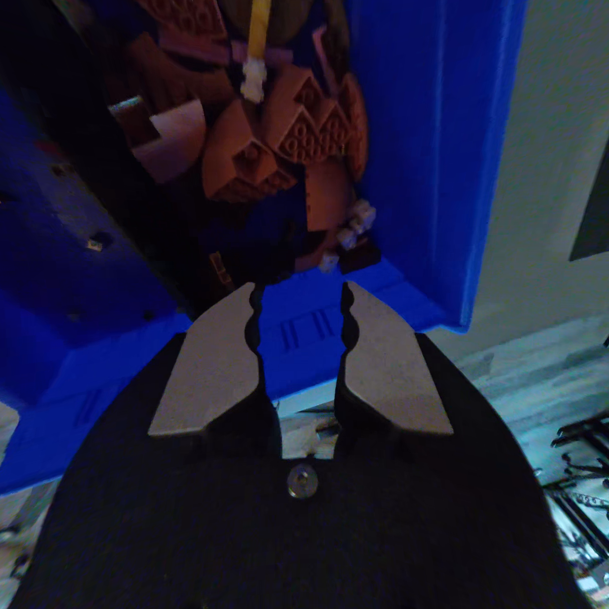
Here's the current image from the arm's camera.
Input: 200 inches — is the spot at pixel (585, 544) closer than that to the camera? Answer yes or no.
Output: Yes
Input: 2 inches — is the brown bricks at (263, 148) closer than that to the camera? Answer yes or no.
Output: No
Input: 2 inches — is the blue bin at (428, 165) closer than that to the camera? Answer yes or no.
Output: No
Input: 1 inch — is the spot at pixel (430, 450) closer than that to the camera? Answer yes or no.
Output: No
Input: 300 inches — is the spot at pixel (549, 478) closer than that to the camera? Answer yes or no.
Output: Yes
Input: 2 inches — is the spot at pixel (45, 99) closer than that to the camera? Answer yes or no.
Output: No
